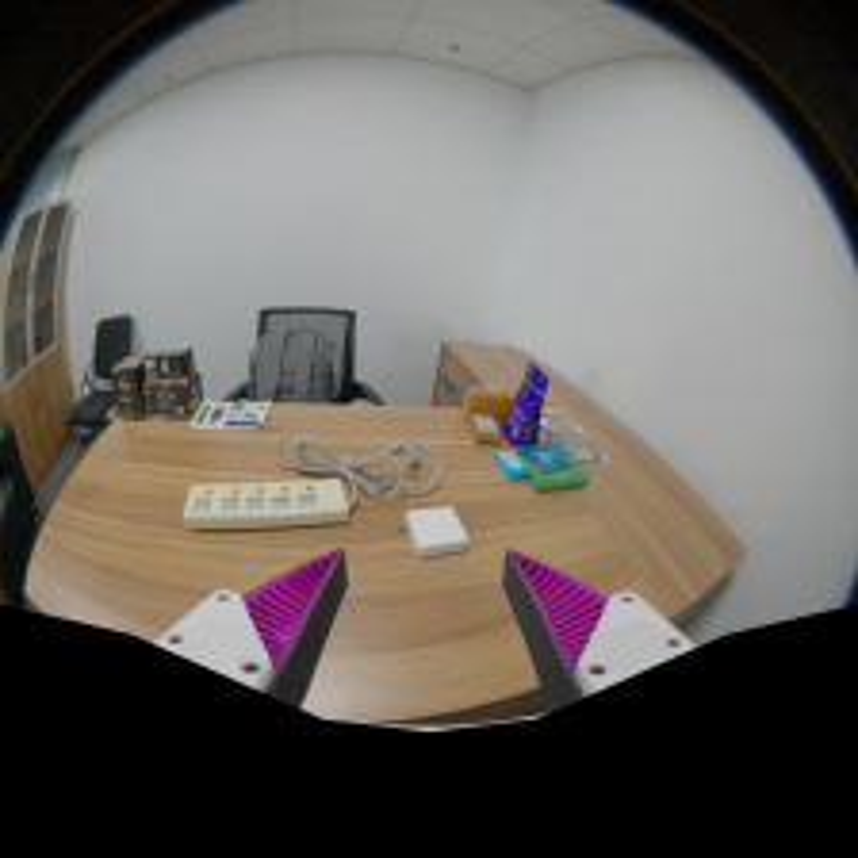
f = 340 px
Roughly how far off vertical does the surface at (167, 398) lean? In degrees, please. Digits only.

4

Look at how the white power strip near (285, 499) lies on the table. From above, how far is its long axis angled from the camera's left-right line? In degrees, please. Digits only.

20

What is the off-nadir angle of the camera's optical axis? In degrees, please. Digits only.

61

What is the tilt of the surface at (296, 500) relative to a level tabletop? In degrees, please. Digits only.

2

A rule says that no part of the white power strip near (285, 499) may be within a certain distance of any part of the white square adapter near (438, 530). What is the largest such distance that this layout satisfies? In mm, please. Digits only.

90

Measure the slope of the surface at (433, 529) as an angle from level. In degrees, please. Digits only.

1

